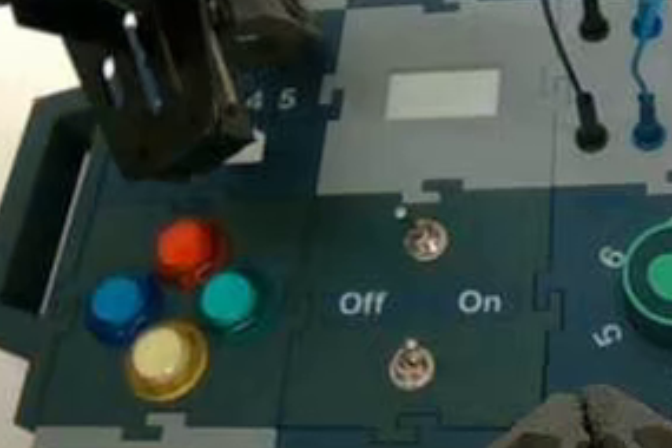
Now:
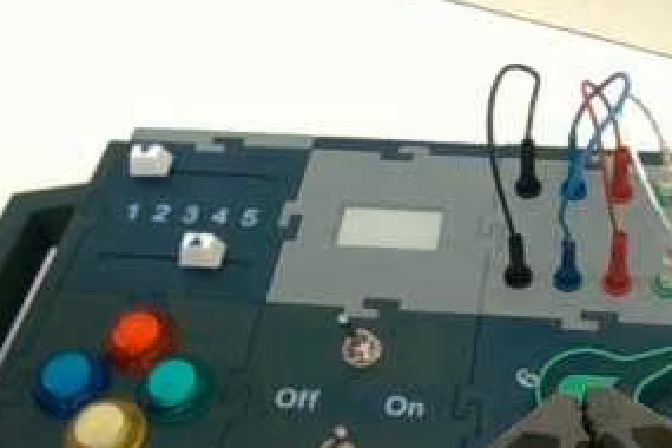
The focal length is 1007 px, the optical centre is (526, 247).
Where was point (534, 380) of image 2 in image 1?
[620, 260]
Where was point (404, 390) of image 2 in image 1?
[477, 283]
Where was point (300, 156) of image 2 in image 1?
[334, 19]
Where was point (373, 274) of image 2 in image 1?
[430, 151]
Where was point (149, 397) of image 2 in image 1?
[205, 316]
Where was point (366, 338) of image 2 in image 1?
[430, 228]
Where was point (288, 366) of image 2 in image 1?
[349, 267]
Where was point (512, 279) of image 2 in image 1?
[585, 142]
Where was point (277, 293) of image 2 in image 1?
[326, 185]
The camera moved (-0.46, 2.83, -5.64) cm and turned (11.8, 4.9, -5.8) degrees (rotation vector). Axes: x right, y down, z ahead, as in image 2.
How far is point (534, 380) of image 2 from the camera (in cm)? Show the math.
Same point in image 1: (620, 260)
Lens distortion: small
Without the rotation = (620, 260) rotated by (-11.8, -4.9, 5.8) degrees = (522, 476)
Shift in y = 476 - 380 = 96 px
Pixels from centre = 476 - 247 = 229 px
Depth = (focal length * move down - pixels from centre * move ahead) / shift = (1007 * 2.83 - 229 * (-5.64)) / 96 = (2849.81 - (-1291.56)) / 96 = 4141.37 / 96 = 43.1 cm
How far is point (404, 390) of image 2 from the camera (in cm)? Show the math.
Same point in image 1: (477, 283)
Lens distortion: small
Without the rotation = (477, 283) rotated by (-11.8, -4.9, 5.8) degrees = (373, 486)
Shift in y = 486 - 390 = 96 px
Pixels from centre = 486 - 247 = 239 px
Depth = (focal length * move down - pixels from centre * move ahead) / shift = (1007 * 2.83 - 239 * (-5.64)) / 96 = (2849.81 - (-1347.96)) / 96 = 4197.77 / 96 = 43.7 cm
